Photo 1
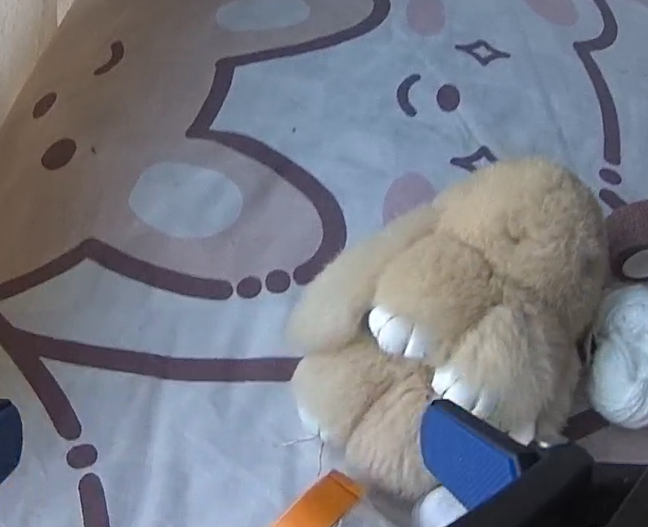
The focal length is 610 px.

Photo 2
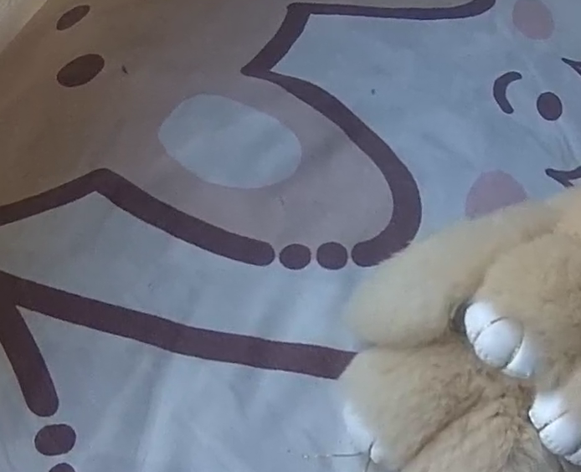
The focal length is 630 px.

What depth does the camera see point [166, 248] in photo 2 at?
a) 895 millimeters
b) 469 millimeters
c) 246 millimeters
c
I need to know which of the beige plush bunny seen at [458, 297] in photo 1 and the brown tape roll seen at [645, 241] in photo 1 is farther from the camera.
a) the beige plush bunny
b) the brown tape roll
b
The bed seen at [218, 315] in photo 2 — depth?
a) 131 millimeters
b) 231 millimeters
b
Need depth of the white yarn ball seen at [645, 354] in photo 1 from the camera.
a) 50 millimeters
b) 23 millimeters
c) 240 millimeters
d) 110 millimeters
c
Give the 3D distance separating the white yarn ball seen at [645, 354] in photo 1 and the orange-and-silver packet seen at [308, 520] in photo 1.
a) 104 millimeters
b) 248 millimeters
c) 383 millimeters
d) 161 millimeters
d
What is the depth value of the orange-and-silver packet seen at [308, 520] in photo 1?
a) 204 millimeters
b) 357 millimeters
a
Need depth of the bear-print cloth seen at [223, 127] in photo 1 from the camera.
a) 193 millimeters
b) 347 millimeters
b
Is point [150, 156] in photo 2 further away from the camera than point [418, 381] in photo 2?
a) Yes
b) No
a
